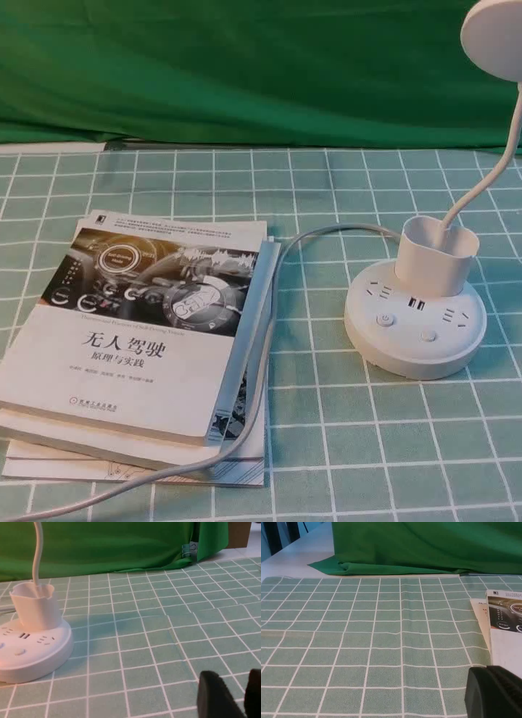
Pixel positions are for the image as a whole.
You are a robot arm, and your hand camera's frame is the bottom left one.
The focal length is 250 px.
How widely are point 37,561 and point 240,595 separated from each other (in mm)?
375

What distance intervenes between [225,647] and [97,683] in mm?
194

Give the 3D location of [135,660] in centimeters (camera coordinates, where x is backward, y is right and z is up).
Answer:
(-35.4, 0.8, -5.8)

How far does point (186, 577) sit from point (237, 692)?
1.082ft

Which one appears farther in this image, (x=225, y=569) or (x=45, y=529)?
(x=225, y=569)

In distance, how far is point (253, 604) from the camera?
0.459 meters

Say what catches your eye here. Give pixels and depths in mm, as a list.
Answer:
- cup-shaped holder (34,609): 353 mm

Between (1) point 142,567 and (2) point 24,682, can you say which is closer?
(2) point 24,682

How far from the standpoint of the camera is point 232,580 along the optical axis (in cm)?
54.1

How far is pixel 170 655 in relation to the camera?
357mm

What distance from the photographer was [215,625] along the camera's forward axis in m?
0.412

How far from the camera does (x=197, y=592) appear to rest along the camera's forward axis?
509 millimetres

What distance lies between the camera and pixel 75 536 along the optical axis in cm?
54.5

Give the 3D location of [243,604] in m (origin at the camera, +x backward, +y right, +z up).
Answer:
(-0.461, 0.214, 0.030)

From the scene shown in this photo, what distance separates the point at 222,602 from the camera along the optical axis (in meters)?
0.469

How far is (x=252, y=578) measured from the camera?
54.3 centimetres

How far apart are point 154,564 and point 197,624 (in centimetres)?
24.0

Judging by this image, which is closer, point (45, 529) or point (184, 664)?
point (184, 664)
